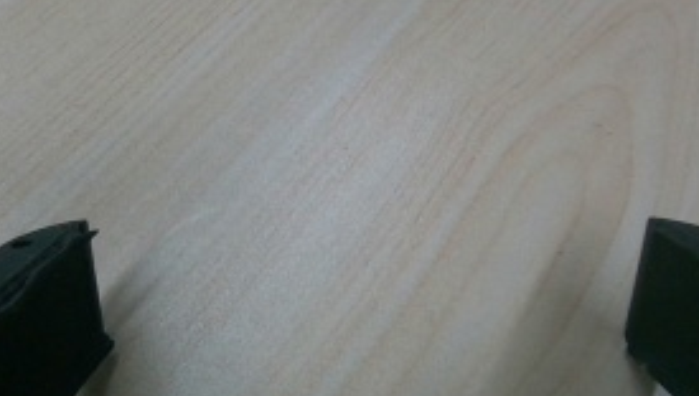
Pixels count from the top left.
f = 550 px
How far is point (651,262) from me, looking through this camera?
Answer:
8.3 cm
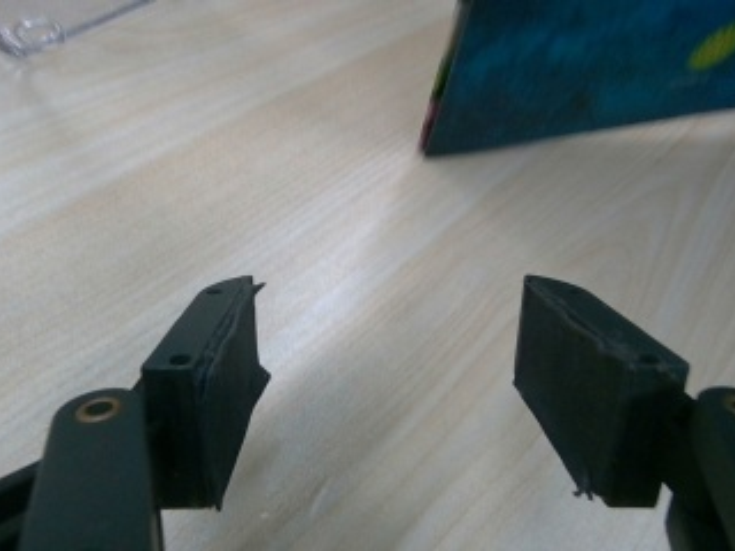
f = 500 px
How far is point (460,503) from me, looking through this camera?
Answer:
12.7 cm
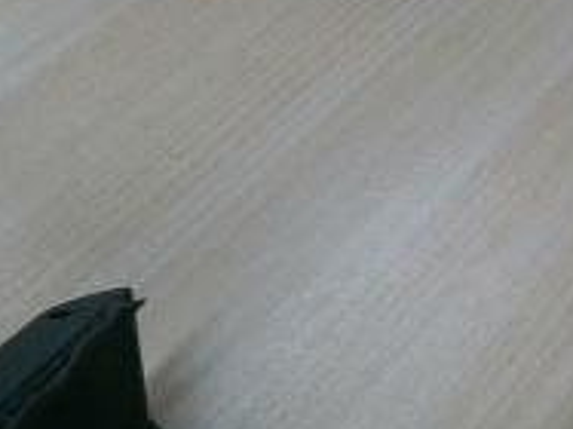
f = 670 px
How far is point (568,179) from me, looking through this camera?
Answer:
11.9 cm
